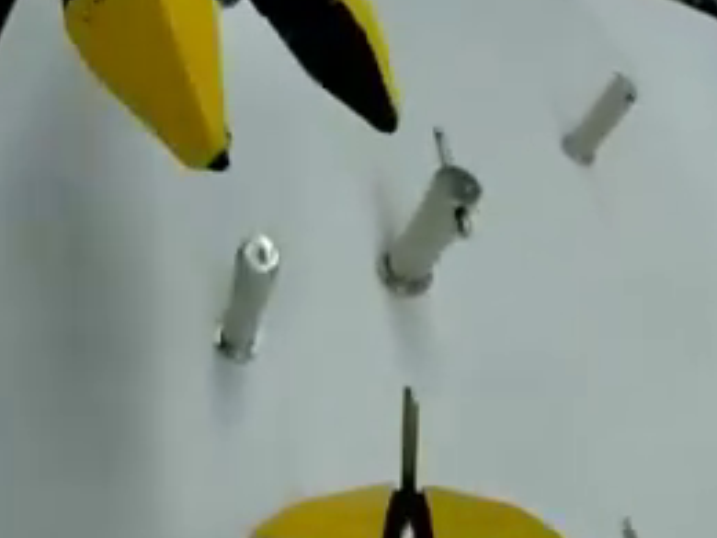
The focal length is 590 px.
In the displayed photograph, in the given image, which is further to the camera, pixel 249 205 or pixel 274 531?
pixel 249 205

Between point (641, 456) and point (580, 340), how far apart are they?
67mm

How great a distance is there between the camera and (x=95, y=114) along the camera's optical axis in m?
0.267

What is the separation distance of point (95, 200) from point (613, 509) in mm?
270

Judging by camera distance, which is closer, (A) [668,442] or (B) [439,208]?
(B) [439,208]

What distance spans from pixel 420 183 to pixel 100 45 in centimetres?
22.9

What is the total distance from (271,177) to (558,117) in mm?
220

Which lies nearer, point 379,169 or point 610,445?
point 610,445

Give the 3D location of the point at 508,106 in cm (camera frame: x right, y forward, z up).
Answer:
(10.0, 37.2, 10.9)

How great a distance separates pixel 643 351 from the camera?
0.942ft

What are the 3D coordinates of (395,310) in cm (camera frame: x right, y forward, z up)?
(1.6, 25.8, -1.8)

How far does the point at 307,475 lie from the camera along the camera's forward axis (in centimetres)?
20.6

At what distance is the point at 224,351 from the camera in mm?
224

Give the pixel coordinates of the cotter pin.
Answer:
(409,434)

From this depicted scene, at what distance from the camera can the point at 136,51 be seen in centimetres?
9.0

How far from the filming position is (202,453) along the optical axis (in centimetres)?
19.9

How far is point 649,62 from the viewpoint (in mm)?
501

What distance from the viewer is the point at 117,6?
0.288 ft
